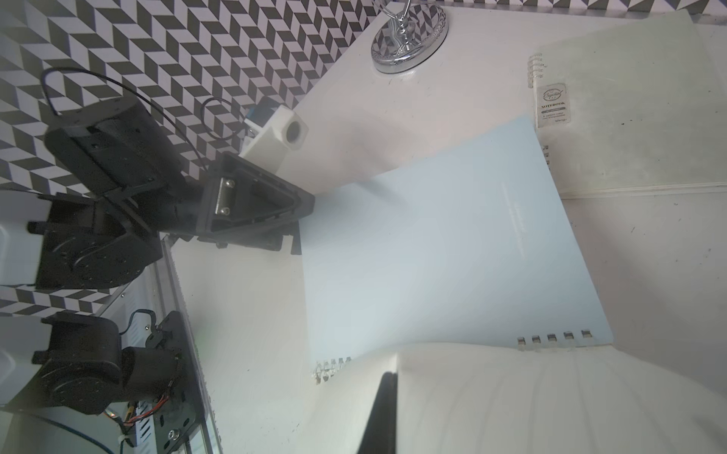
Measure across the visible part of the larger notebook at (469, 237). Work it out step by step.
Actual size ≈ 24.3 cm
Opposite edges: (302, 250), (571, 230)
Size in pixels = sqrt((571 - 302)^2 + (250 - 230)^2) = 270 px
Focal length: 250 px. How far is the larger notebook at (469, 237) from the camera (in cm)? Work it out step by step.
Depth = focal length * actual size / size in pixels = 250 * 24.3 / 270 = 22.5 cm
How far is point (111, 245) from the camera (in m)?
0.222
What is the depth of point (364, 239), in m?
0.251
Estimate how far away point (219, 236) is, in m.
0.220
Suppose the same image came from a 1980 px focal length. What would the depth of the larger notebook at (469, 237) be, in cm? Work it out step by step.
Depth = focal length * actual size / size in pixels = 1980 * 24.3 / 270 = 178.2 cm
